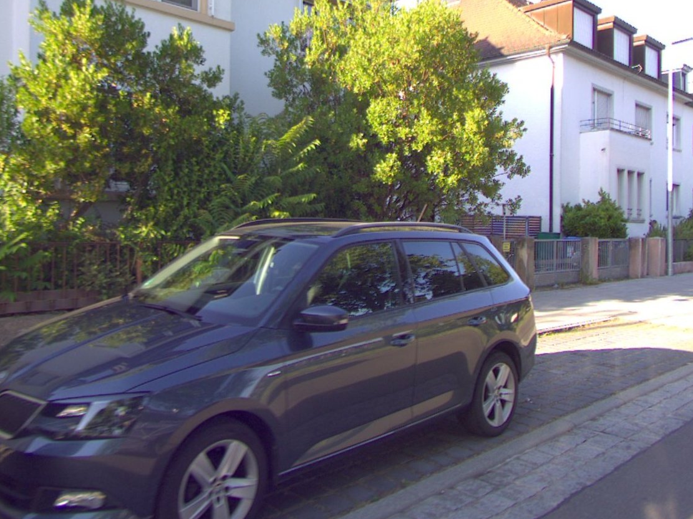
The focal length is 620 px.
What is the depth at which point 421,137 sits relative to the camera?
30.9 feet

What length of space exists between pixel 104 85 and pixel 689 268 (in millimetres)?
20152

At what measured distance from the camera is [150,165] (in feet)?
24.6

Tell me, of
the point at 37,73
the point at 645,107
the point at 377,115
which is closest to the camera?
the point at 37,73

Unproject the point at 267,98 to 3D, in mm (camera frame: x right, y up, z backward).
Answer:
(-1605, 3125, -12224)

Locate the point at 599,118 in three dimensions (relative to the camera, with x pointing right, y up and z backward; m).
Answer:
(9.39, 5.14, -24.32)

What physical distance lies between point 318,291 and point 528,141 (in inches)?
779

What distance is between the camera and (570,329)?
938 centimetres

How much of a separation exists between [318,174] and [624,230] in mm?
15014

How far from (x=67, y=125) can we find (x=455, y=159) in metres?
6.14

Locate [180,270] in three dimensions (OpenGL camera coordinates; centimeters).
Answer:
(-115, -8, -419)

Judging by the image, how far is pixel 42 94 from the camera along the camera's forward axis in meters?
6.13

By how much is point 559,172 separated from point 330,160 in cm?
1344

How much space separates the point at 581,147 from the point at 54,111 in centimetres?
2020

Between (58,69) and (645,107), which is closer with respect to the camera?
(58,69)

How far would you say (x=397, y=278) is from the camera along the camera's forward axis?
4.04 metres

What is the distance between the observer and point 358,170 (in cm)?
1032

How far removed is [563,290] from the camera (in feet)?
45.7

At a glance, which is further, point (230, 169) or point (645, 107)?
point (645, 107)

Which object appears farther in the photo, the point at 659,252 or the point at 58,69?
the point at 659,252

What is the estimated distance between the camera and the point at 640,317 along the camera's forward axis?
10.9m

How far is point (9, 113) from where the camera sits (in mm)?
7368

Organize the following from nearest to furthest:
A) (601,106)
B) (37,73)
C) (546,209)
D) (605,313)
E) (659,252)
1. (37,73)
2. (605,313)
3. (659,252)
4. (546,209)
5. (601,106)
